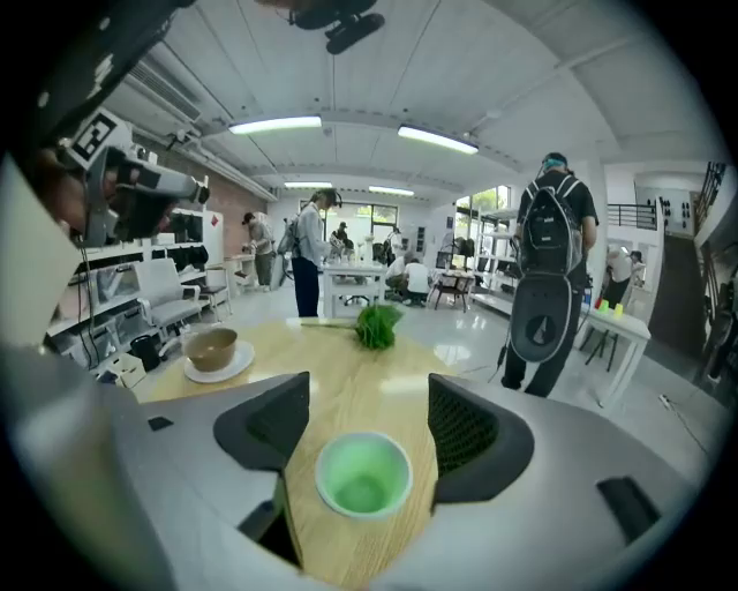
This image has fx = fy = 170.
Tell me the distance from the viewpoint to the point at (423, 216). Give it in metres. Leave out the unit.
5.07
Estimate the real-world distance between the point at (430, 211) and the point at (403, 147). Give it in metres. Leave out the unit.
2.78
What's the camera's distance to the point at (403, 147), in metres? Leave out the unit.
2.59
At what distance from the camera does the point at (388, 216) appear, in metres? Leave out the unit.
5.03
Which of the point at (445, 320) and the point at (268, 348) is at the front, depth-wise?
point at (268, 348)
